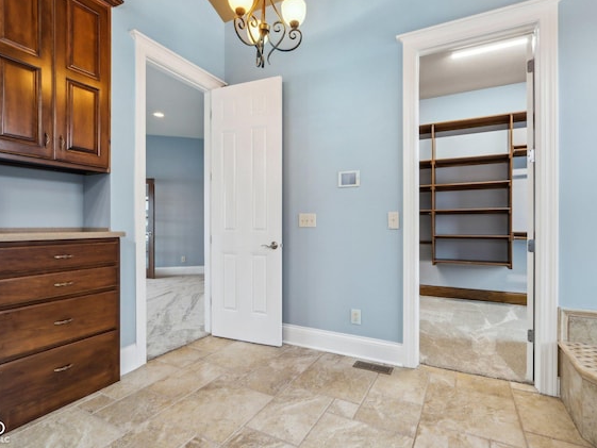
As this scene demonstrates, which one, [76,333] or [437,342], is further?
[437,342]

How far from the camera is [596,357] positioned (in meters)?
1.73

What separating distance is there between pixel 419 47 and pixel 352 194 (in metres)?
1.17

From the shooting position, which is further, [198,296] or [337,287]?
[198,296]

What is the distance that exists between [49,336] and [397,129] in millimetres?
2601

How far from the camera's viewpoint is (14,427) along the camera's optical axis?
1613 mm

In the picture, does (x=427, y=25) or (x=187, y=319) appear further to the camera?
(x=187, y=319)

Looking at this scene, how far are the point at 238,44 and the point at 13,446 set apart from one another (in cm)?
334

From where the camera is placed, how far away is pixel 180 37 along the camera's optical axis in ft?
8.94

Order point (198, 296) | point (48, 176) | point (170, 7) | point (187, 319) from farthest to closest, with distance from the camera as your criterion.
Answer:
point (198, 296) > point (187, 319) > point (170, 7) > point (48, 176)

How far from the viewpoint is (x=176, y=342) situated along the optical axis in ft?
9.40

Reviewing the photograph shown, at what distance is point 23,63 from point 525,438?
3.26 meters

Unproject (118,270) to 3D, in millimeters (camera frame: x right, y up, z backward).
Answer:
(-1207, -314, -2126)

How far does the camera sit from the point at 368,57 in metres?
2.49

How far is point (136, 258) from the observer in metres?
2.36

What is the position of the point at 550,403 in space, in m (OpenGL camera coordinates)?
(1.51, -1.08, -1.87)

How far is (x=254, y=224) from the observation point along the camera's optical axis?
2808mm

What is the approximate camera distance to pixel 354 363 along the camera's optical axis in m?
2.43

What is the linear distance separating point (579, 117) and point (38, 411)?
355 cm

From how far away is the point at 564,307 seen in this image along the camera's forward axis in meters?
1.95

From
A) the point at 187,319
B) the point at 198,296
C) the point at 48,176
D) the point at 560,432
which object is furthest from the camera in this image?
the point at 198,296

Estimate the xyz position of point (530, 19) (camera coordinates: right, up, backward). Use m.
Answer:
(1.48, 1.30, -1.99)

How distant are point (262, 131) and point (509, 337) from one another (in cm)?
297
